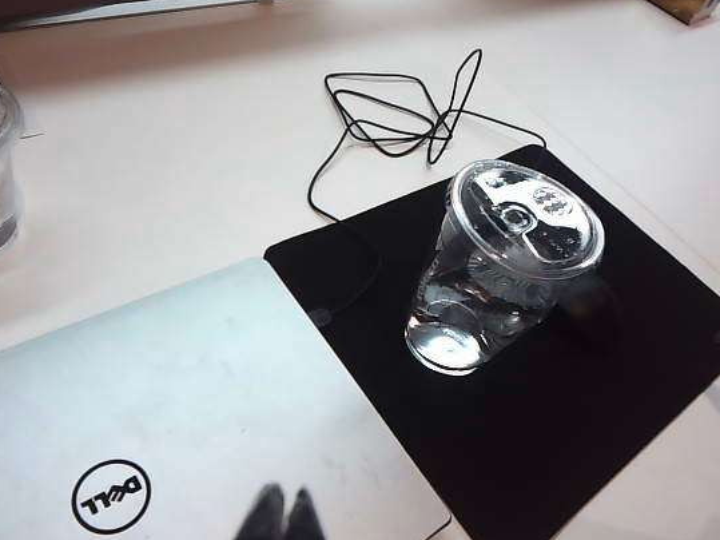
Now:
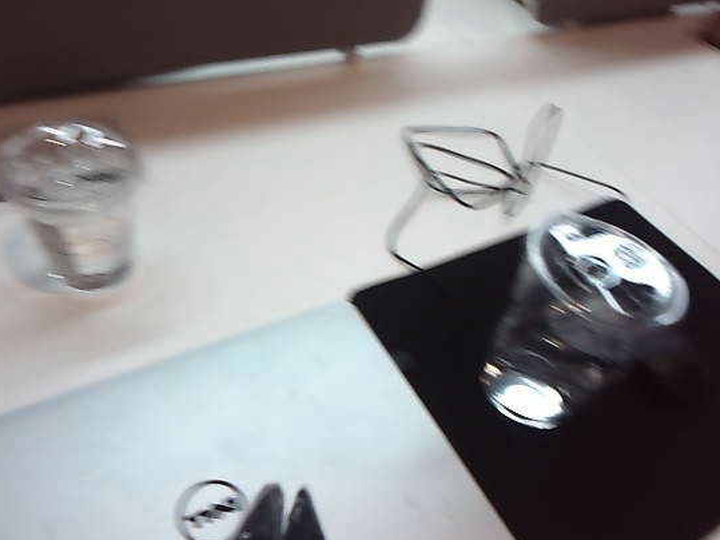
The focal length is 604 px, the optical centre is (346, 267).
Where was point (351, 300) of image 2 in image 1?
[265, 256]
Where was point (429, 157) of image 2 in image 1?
[350, 103]
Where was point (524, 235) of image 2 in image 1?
[445, 183]
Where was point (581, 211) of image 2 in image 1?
[502, 157]
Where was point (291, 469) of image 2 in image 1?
[203, 442]
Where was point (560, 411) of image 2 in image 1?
[480, 359]
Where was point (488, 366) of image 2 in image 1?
[411, 319]
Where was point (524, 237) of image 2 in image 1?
[445, 184]
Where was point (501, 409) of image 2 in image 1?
[423, 361]
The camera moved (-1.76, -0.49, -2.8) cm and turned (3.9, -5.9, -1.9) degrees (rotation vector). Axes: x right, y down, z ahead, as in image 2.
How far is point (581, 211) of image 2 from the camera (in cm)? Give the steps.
Same point in image 1: (502, 157)
Lens distortion: small
Without the rotation = (502, 157) rotated by (-3.9, 5.9, 1.9) degrees = (572, 203)
Disparity in x = 572 − 581 = -9 px, too small to triangulate
Depth by eye ≈ 65.2 cm
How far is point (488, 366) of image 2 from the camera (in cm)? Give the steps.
Same point in image 1: (411, 319)
Lens distortion: small
Without the rotation = (411, 319) rotated by (-3.9, 5.9, 1.9) degrees = (473, 365)
Disparity in x = 473 − 488 = -15 px
Pixels from centre = 473 − 346 = 127 px
Depth = (focal length × move right − pixels from centre × move ahead) ÷ disparity = (604 × (-1.76) − 127 × (-2.8)) ÷ (-15) = (-1063.04 − (-355.6)) ÷ (-15) = -707.44 ÷ (-15) = 47.2 cm
